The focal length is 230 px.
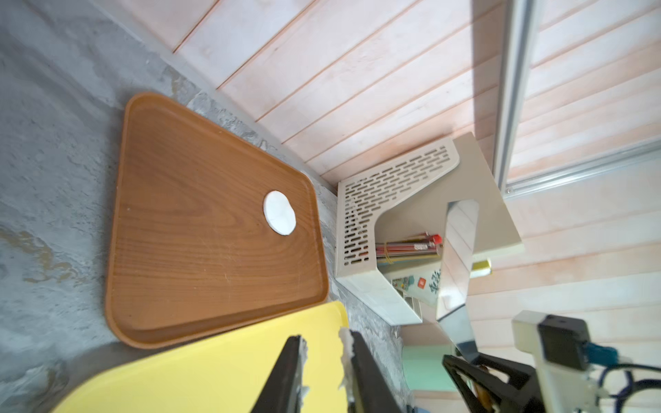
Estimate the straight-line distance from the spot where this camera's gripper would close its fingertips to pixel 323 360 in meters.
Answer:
0.307

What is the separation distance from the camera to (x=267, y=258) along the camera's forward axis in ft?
1.043

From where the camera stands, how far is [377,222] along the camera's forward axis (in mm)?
498

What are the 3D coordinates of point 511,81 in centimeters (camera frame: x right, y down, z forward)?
(28.5, -18.6, 35.4)

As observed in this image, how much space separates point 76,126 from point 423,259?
0.472 metres

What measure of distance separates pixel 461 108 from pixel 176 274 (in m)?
0.527

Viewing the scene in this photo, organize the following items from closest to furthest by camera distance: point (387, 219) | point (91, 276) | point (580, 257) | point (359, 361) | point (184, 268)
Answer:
point (359, 361) → point (91, 276) → point (184, 268) → point (387, 219) → point (580, 257)

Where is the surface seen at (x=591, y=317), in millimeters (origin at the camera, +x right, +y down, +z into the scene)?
(664, 247, 574)

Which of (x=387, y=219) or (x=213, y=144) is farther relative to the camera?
(x=387, y=219)

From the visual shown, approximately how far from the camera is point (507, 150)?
1.655ft

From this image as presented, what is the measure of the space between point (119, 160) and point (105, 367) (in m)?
0.151

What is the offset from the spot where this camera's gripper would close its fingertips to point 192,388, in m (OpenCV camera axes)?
(-0.114, 0.093, 0.104)

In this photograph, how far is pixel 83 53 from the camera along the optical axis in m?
0.207

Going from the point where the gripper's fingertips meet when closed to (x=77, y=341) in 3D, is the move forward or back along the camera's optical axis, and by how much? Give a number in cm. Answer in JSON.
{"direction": "forward", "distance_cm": 5.8}

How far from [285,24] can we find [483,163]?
392 mm

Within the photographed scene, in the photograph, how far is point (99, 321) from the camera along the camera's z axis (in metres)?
0.165

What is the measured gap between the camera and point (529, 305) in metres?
0.640

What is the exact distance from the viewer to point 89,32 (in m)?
0.217

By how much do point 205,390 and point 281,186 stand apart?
267 mm

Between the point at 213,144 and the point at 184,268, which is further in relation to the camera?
the point at 213,144

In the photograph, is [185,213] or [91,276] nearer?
[91,276]

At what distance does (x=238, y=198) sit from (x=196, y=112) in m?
0.114

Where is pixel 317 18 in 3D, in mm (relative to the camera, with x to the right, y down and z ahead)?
(-9, -226, 289)

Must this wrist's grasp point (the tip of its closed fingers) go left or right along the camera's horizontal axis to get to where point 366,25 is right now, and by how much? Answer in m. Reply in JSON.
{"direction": "right", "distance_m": 0.055}

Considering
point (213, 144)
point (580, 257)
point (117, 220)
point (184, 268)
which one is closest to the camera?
point (117, 220)

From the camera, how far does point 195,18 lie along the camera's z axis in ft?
0.879

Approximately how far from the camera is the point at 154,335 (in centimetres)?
18.9
